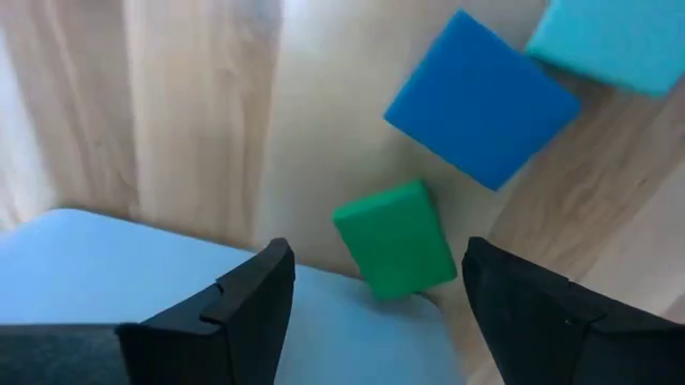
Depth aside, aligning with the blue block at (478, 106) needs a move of two centimetres right and five centimetres up.
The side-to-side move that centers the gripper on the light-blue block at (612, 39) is five centimetres right.
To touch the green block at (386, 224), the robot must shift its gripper zero centimetres right, one centimetre up and zero centimetres forward.
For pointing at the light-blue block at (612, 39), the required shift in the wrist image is up.
